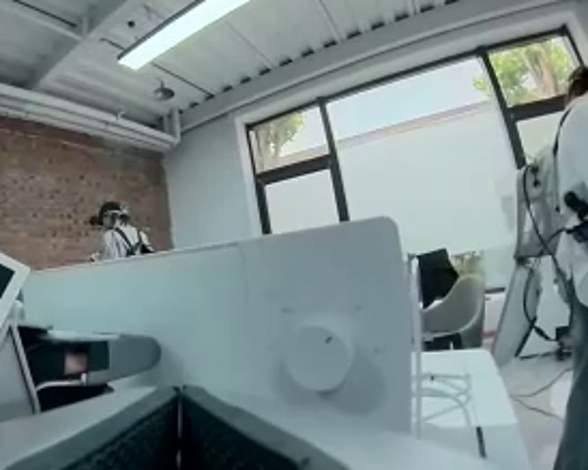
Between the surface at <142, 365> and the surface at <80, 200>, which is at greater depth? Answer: surface at <80, 200>
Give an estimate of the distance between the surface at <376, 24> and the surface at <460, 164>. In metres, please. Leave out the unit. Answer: 1.46
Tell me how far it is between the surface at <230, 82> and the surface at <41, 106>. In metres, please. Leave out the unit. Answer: 1.96
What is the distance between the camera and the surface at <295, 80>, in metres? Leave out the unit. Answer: 3.19
